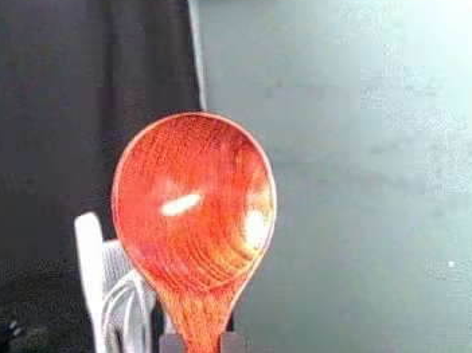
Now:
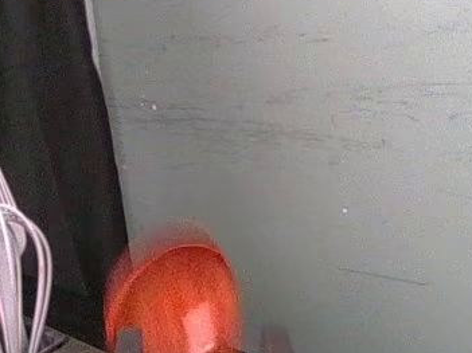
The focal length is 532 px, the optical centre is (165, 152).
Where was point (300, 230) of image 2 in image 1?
[403, 278]
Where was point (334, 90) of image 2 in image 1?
[441, 143]
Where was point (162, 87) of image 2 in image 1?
[266, 131]
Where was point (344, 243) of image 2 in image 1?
[451, 296]
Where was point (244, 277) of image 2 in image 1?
[343, 320]
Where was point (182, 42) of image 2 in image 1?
[287, 89]
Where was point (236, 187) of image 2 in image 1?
[337, 231]
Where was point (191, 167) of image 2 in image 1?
[293, 208]
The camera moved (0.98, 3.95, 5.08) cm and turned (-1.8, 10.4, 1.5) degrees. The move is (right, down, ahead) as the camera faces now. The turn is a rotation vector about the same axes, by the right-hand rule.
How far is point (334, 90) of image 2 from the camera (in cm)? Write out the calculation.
Match in image 1: (441, 143)
Lens distortion: small
Corrected for the turn = (441, 143) rotated by (1.8, -10.4, -1.5) degrees = (328, 122)
Shift in y = 122 - 90 = 32 px
Pixels from centre = 122 - 152 = -30 px
Depth = (focal length * move down - pixels from centre * move ahead) / shift = (532 * 3.95 - (-30) * 5.08) / 32 = (2101.4 - (-152.4)) / 32 = 2253.8 / 32 = 70.4 cm
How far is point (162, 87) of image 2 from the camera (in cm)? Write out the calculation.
Match in image 1: (266, 131)
Lens distortion: small
Corrected for the turn = (266, 131) rotated by (1.8, -10.4, -1.5) degrees = (168, 113)
Shift in y = 113 - 87 = 26 px
Pixels from centre = 113 - 152 = -39 px
Depth = (focal length * move down - pixels from centre * move ahead) / shift = (532 * 3.95 - (-39) * 5.08) / 26 = (2101.4 - (-198.12)) / 26 = 2299.52 / 26 = 88.4 cm
